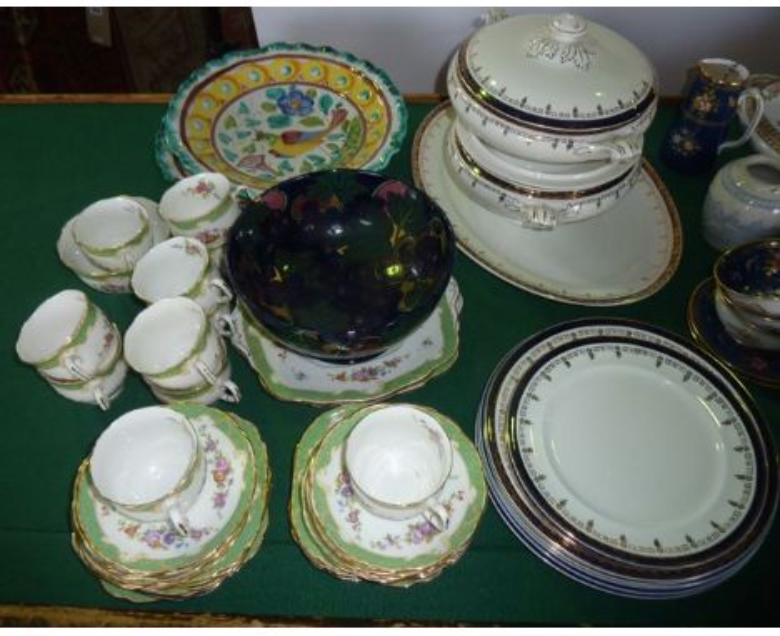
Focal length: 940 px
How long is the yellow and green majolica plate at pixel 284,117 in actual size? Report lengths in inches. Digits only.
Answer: 11.2
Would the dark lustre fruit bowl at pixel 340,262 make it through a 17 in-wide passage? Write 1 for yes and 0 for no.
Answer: 1
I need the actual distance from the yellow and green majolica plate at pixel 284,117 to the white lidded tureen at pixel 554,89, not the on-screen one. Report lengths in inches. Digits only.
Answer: 14.2
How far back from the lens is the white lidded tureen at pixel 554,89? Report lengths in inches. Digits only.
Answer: 35.6
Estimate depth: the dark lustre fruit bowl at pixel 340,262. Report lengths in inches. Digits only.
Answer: 38.6
